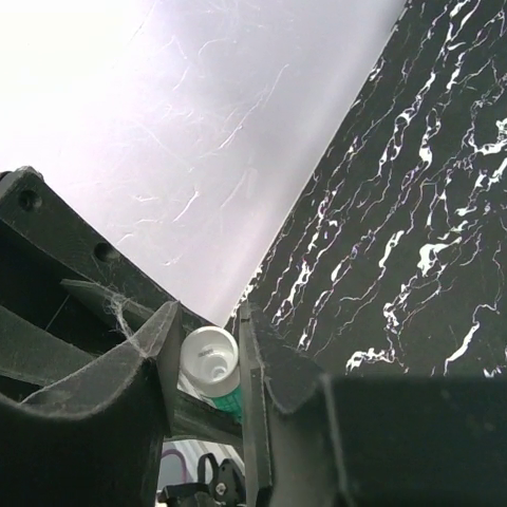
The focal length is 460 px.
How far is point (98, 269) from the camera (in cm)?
17.0
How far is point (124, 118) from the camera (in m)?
0.61
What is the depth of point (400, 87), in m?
0.65
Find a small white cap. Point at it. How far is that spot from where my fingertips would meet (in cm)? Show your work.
Where the fingertips would meet: at (208, 312), depth ~ 14.9 cm
Small white cap: at (208, 356), depth ~ 14.4 cm
Forward = object depth - fingertip depth = 14.4 - 14.9 = -0.5 cm
Right of the fingertips ~ 0.0 cm
Down from the fingertips ~ 1.3 cm
Distance = sqrt(forward**2 + right**2 + down**2) = sqrt((-0.5)**2 + 0.0**2 + 1.3**2) = 1.4 cm
